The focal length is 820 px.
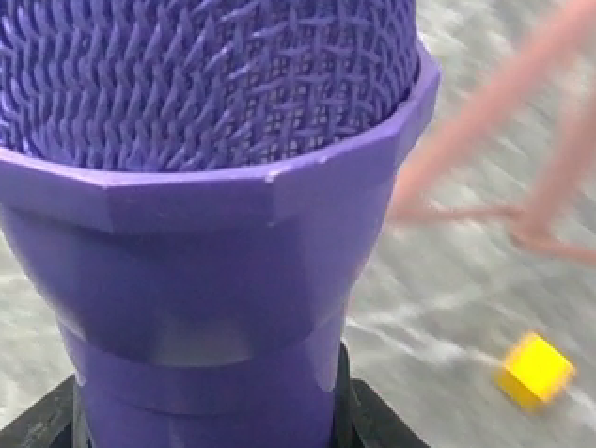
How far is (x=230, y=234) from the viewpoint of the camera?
0.078m

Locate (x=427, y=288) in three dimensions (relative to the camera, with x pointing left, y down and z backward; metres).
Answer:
(-0.071, 0.037, -0.454)

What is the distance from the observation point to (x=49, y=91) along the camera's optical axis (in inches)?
2.97

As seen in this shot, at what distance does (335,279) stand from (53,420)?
0.050m

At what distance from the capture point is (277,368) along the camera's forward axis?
96 millimetres

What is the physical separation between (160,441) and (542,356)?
343 mm

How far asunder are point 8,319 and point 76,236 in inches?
15.29

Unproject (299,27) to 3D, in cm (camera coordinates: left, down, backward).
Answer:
(0.0, -1.8, -7.6)

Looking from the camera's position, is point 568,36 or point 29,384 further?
point 29,384

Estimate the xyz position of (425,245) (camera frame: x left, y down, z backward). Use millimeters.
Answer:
(-71, 13, -465)

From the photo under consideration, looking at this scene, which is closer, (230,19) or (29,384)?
(230,19)

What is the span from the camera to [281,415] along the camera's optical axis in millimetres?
101

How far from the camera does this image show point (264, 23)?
2.92 inches

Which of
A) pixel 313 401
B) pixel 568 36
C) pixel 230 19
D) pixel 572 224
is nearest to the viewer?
pixel 230 19

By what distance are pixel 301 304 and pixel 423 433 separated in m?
0.349

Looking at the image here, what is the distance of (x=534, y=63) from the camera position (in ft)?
0.852

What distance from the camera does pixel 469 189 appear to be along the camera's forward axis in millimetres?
482

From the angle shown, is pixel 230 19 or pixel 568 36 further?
pixel 568 36

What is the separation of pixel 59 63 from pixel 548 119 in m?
0.466

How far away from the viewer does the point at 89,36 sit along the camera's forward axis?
7.4cm

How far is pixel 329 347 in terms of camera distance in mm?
102

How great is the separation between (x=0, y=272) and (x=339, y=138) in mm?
410

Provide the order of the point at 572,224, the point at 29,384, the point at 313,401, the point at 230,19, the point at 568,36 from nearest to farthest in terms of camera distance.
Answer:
the point at 230,19
the point at 313,401
the point at 568,36
the point at 29,384
the point at 572,224
